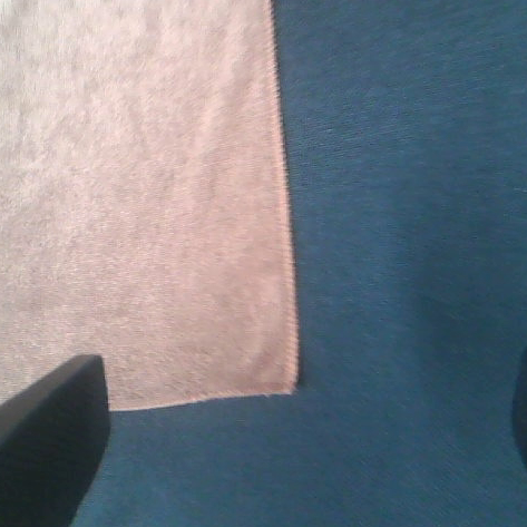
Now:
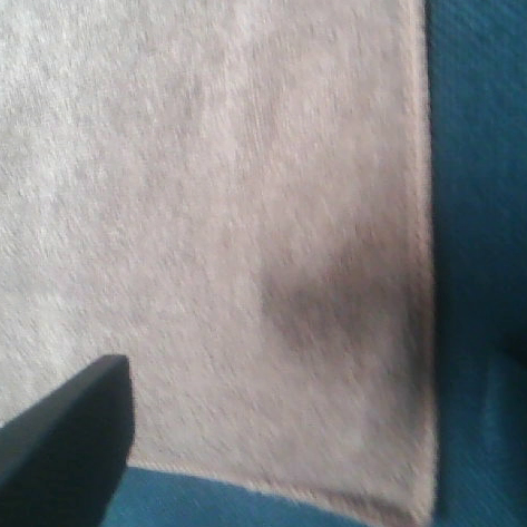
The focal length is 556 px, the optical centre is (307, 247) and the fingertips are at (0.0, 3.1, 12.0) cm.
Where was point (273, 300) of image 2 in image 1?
[210, 282]
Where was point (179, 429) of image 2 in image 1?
[145, 379]
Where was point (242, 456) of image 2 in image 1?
[187, 384]
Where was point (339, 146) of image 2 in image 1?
[246, 199]
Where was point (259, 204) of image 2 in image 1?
[204, 232]
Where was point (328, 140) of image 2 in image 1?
[241, 197]
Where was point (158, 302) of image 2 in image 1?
[137, 298]
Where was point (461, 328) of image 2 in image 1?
[306, 279]
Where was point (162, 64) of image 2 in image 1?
[152, 165]
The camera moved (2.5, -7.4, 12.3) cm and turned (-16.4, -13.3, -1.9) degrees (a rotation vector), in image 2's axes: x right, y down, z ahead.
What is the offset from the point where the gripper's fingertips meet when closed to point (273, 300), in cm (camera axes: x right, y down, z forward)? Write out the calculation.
In image 1: (210, 282)
Lens distortion: small
Without the rotation = (210, 282) rotated by (16.4, 13.3, 1.9) degrees = (342, 119)
Parallax in y = 119 - 300 = -181 px
Pixels from centre = 119 - 247 = -128 px
Depth = (focal length · move down - pixels from centre · move ahead) / parallax = (556 · (-7.4) - (-128) · 12.3) / (-181) = (-4114.4 - (-1574.4)) / (-181) = -2540 / (-181) = 14.0 cm
Right of the camera = (x - centre x) · depth / focal length = (273 - 307) · 14.0 / 556 = -0.9 cm
Down from the camera = (y - centre y) · depth / focal length = (300 - 247) · 14.0 / 556 = 1.3 cm
Offset = (right, down, depth) - fingertips = (-0.9, 1.3, 14.0) - (0.0, 3.1, 12.0) = (-0.9, -1.8, 2.0) cm
Would the fingertips close on that exact spot? no
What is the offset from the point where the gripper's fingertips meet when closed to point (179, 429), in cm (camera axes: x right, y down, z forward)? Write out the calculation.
In image 1: (145, 379)
Lens distortion: small
Without the rotation = (145, 379) rotated by (16.4, 13.3, 1.9) degrees = (280, 212)
Parallax in y = 212 - 429 = -217 px
Pixels from centre = 212 - 247 = -35 px
Depth = (focal length · move down - pixels from centre · move ahead) / parallax = (556 · (-7.4) - (-35) · 12.3) / (-217) = (-4114.4 - (-430.5)) / (-217) = -3683.9 / (-217) = 17.0 cm
Right of the camera = (x - centre x) · depth / focal length = (179 - 307) · 17.0 / 556 = -3.9 cm
Down from the camera = (y - centre y) · depth / focal length = (429 - 247) · 17.0 / 556 = 5.6 cm
Offset = (right, down, depth) - fingertips = (-3.9, 5.6, 17.0) - (0.0, 3.1, 12.0) = (-3.9, 2.5, 5.0) cm
Would the fingertips close on that exact spot? no
